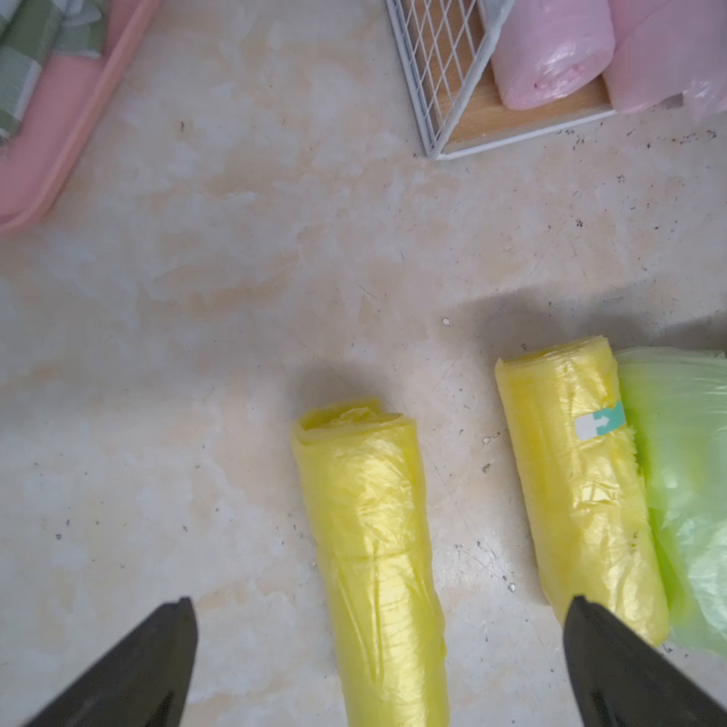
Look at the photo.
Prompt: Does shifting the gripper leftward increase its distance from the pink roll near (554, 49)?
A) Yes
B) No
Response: A) Yes

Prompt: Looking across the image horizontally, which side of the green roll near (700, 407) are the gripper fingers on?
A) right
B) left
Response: B) left

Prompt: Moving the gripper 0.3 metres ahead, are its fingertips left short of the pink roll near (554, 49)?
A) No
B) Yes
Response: A) No

